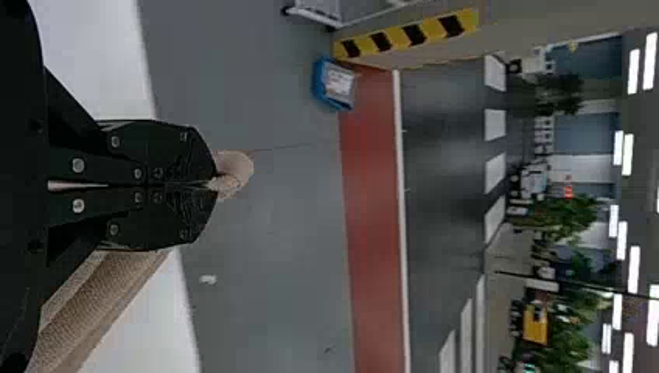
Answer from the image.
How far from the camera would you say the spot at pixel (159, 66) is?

About 45.6 in.

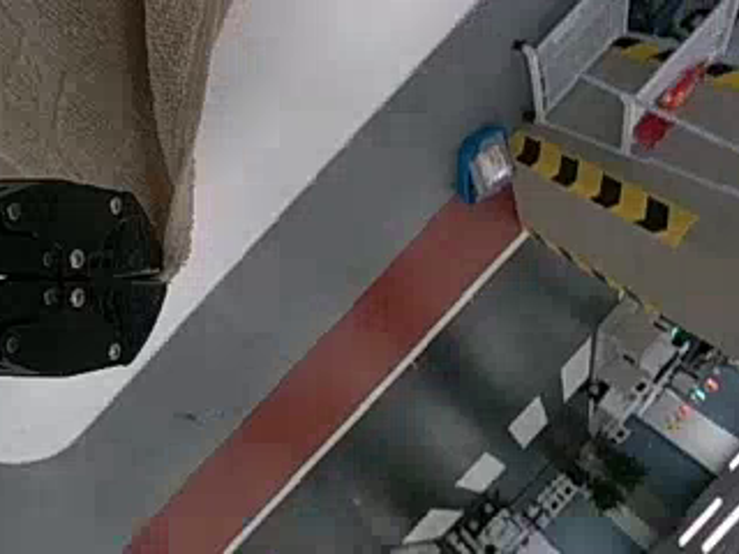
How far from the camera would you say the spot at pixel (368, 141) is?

About 67.1 in.

